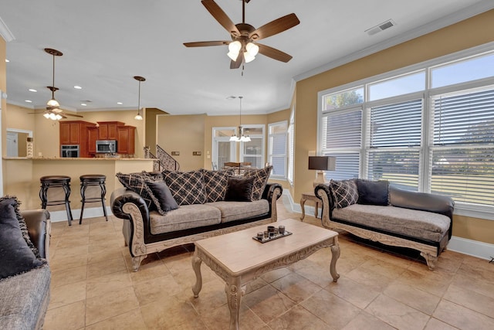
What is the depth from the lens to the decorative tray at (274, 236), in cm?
190.8
